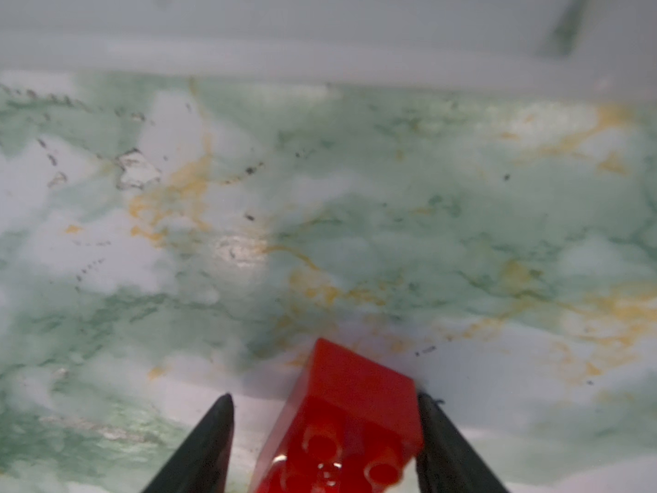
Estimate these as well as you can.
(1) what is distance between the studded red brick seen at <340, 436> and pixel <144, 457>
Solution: approx 0.101m
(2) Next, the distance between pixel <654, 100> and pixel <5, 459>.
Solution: It's about 0.250m.
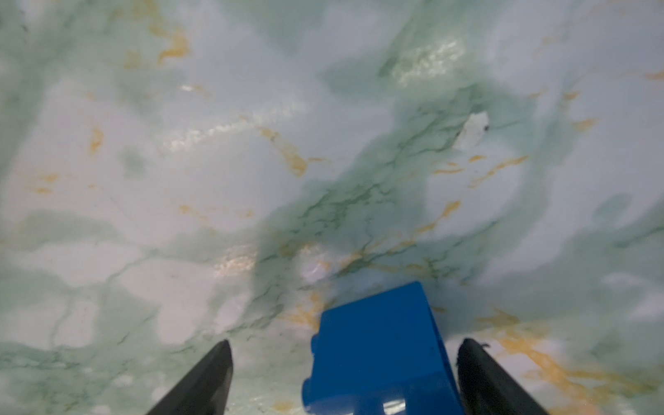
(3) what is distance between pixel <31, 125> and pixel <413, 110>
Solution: approx 0.113m
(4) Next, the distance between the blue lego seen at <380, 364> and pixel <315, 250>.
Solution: It's about 0.037m.
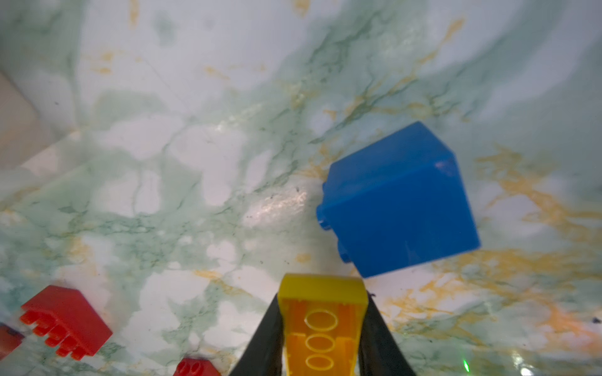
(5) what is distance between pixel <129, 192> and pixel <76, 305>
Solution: approx 0.149m
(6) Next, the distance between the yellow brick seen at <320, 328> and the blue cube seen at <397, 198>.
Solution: It's about 0.054m.
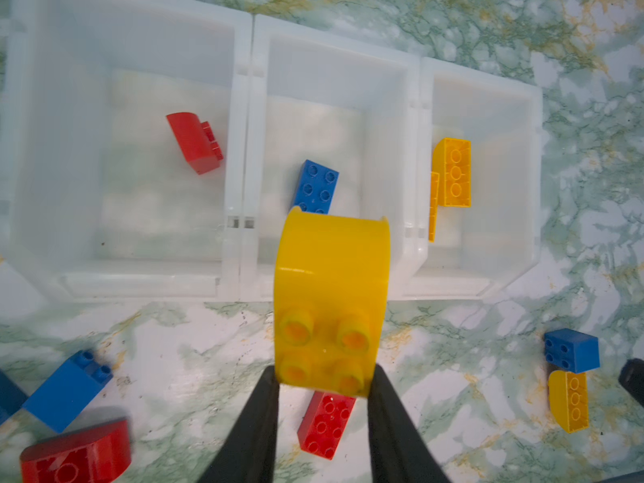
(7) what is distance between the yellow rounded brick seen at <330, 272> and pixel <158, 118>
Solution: approx 0.225m
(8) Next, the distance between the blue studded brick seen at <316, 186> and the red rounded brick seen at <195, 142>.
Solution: It's about 0.100m.
